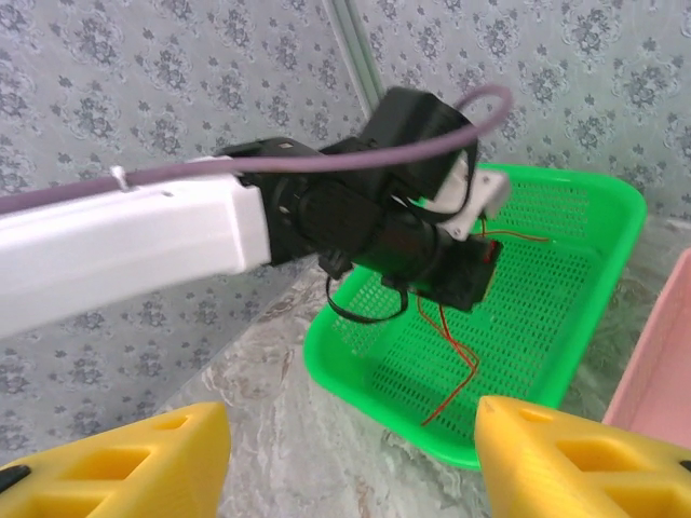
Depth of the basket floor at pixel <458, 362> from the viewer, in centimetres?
I'd say 49.2 cm.

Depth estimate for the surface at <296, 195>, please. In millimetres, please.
Close to 234 mm.

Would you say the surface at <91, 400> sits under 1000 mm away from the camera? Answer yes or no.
Yes.

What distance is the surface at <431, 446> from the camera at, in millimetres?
It's about 346 mm away.

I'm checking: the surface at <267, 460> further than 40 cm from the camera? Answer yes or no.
Yes.

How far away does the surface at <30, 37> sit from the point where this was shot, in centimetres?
Roughly 45.2 cm from the viewpoint.

